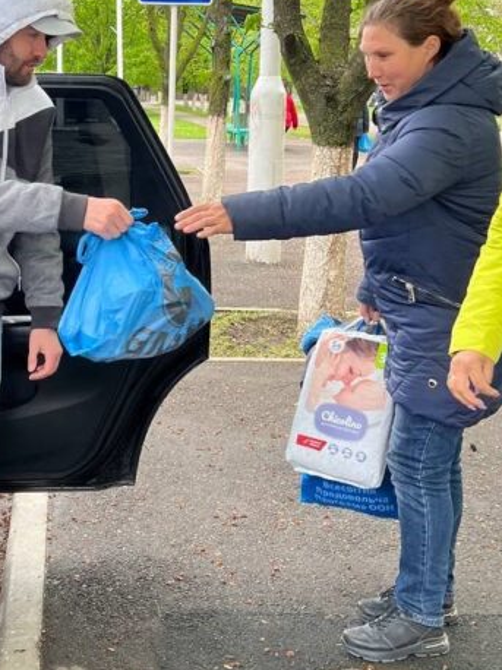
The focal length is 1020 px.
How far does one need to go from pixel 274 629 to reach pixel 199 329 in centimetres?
107

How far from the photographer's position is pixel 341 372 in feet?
10.8

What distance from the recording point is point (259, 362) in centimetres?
663

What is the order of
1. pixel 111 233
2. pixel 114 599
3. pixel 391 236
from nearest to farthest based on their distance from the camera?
1. pixel 111 233
2. pixel 391 236
3. pixel 114 599

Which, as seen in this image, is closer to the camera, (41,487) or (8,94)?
(8,94)

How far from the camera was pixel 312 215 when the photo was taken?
9.13ft

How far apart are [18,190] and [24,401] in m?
0.89

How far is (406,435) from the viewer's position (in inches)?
122

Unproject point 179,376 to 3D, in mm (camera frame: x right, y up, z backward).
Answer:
(-224, -127, -3165)

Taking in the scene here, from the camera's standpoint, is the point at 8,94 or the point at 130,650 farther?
the point at 130,650

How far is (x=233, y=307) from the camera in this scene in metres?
8.24

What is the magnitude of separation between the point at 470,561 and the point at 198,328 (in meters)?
1.68

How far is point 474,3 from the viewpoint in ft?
64.3

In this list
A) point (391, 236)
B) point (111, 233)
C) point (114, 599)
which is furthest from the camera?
point (114, 599)

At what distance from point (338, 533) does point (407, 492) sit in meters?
1.02

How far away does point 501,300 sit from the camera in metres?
2.65

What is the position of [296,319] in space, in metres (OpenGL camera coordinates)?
(0.33, 0.12, -7.82)

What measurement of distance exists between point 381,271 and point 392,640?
3.69 ft

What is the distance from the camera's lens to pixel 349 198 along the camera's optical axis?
277 cm

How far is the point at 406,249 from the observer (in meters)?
2.94

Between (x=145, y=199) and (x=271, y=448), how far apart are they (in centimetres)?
238

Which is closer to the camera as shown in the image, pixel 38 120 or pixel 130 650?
pixel 38 120

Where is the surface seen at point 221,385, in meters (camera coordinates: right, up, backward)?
(-0.18, -0.29, -6.08)
